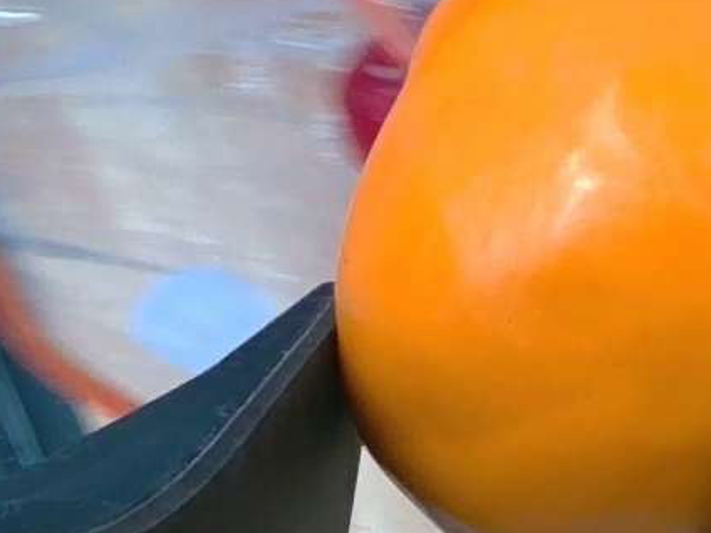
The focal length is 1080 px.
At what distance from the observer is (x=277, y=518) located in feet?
0.36

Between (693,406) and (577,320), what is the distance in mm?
15

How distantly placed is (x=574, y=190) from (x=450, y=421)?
0.03 metres

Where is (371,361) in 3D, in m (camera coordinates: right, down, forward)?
(0.002, 0.010, 0.119)

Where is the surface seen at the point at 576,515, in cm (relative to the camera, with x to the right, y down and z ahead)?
(2.3, 2.6, 11.2)

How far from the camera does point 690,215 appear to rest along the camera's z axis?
0.10 metres

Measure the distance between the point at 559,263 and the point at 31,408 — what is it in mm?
453

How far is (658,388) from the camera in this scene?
0.333ft

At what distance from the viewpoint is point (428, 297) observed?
108 millimetres

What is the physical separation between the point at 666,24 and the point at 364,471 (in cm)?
38.5

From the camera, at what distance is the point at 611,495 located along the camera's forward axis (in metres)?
0.11

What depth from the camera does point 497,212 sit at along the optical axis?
102 mm

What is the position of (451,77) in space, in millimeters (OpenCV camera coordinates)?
(10, -19, 110)

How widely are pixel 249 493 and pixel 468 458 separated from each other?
0.98 inches

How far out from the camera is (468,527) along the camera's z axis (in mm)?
122

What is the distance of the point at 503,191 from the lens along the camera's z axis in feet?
0.33

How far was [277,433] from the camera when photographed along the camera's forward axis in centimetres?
10.8
